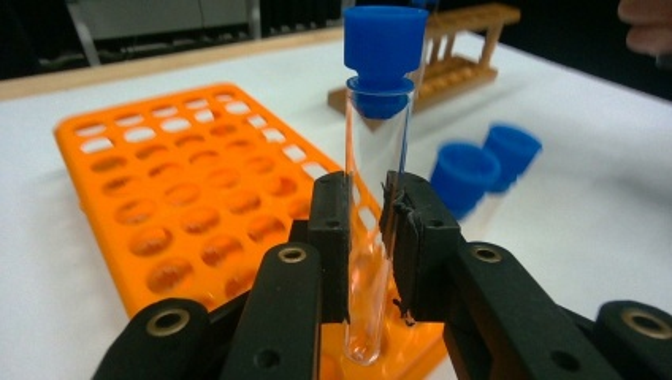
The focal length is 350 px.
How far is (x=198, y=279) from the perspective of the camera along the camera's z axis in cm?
14.0

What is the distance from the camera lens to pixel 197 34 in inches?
80.33

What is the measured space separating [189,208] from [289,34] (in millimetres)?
2565

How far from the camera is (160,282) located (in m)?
0.139

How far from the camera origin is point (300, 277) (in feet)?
0.213

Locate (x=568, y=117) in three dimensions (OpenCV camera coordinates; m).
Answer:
(0.268, -0.084, 0.394)

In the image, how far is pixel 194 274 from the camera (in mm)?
142

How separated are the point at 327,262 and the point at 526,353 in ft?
0.140

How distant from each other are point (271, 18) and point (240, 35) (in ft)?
0.936

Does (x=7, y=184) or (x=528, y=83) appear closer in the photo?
(x=7, y=184)

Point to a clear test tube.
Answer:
(378, 159)

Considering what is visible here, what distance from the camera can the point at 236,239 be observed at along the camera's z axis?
0.516ft

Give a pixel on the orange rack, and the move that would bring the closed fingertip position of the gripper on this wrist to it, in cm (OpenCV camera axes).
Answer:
[181,197], offset (-8.9, -0.4, 6.3)

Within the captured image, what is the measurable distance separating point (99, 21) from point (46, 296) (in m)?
1.666

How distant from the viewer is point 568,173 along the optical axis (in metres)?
0.310

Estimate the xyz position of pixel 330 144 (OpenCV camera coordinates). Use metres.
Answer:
(-0.005, -0.041, 0.308)

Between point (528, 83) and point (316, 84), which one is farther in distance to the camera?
point (528, 83)

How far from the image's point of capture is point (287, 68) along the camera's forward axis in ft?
1.399

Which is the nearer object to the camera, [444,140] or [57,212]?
[57,212]
